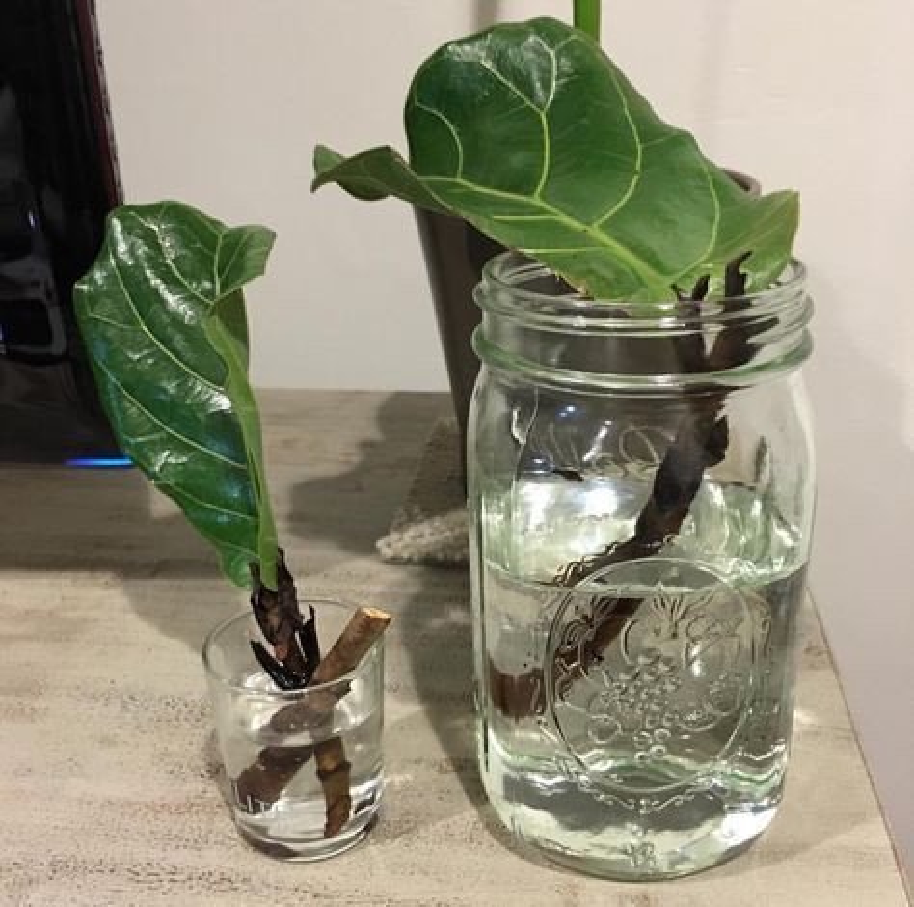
Please tell me the depth of the jar rim at (618, 313) as seen from the camera. Report lengths in cm. Just the number.
49.5
How far away from the viewer does point (581, 228) sit (cm)? Just the number.
49.3
Along the viewing direction, how far away is the small glass tumbler at (297, 743) (cm)? Just the number.
54.3
